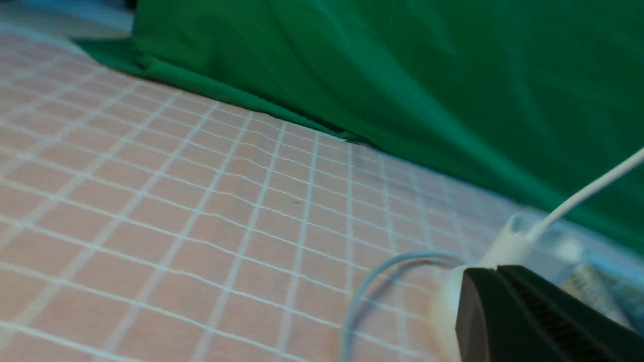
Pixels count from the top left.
How far would I have to move to get from pixel column 624, row 109 to pixel column 95, row 288 in a straight line, in centimeters? Leave out the unit. 67.1
What distance is pixel column 624, row 109 from the camera at, in centimeters? Leave out the unit. 62.4
So how far away from us is pixel column 95, row 288 in this picture, in centimeters? Leave out the unit. 29.1
How far away from the viewer does pixel column 449, row 212 sit, in centimeters? Leave out the unit. 58.8
